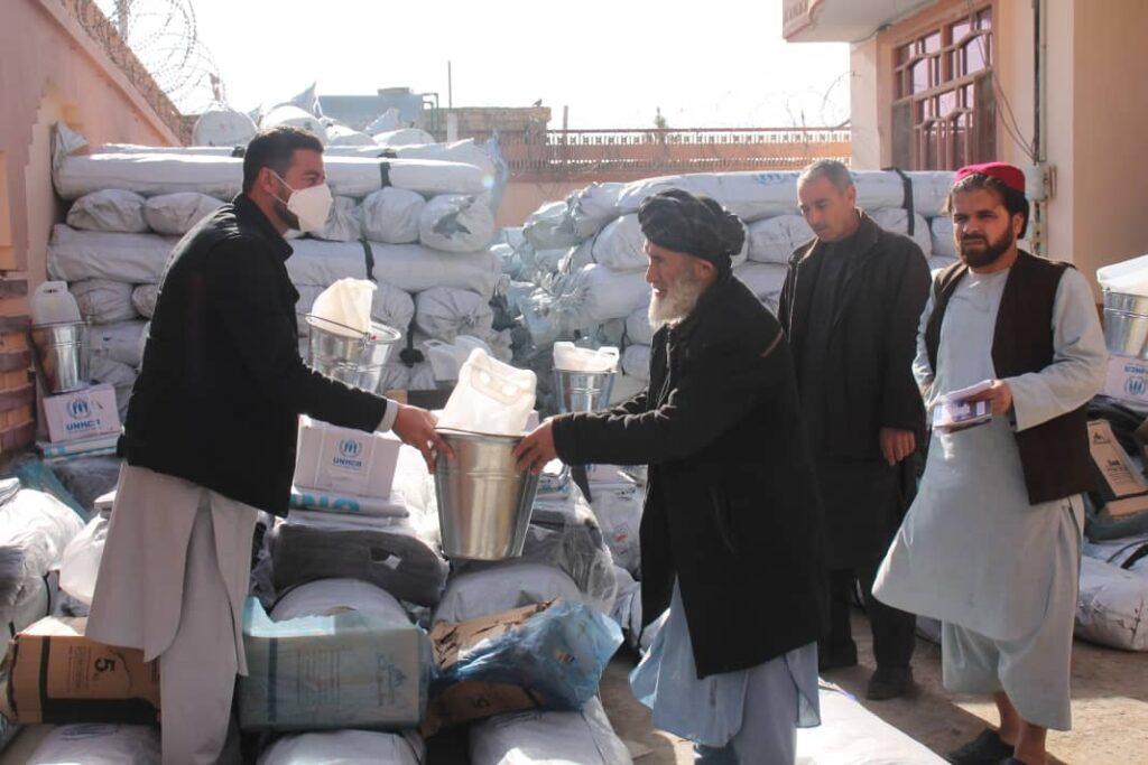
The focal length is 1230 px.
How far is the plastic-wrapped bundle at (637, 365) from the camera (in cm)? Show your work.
Edge pixels: (638, 344), (638, 381)
Actual size ≈ 20.8 cm
Apparent size = 381 - 344 = 37 px
Depth = focal length · actual size / apparent size = 1230 · 20.8 / 37 = 691.5 cm
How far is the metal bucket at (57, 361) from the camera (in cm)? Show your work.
Edge pixels: (61, 322), (61, 393)
Actual size ≈ 33.9 cm
Apparent size = 393 - 322 = 71 px
Depth = focal length · actual size / apparent size = 1230 · 33.9 / 71 = 587.3 cm
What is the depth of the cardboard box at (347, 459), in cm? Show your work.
Edge pixels: (297, 453), (396, 469)
Actual size ≈ 33.6 cm
Apparent size = √((396 - 297)² + (469 - 453)²) = 100 px
Depth = focal length · actual size / apparent size = 1230 · 33.6 / 100 = 413.3 cm
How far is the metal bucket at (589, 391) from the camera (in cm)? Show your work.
Edge pixels: (554, 374), (616, 374)
Actual size ≈ 25.0 cm
Apparent size = 616 - 554 = 62 px
Depth = focal length · actual size / apparent size = 1230 · 25.0 / 62 = 496.0 cm
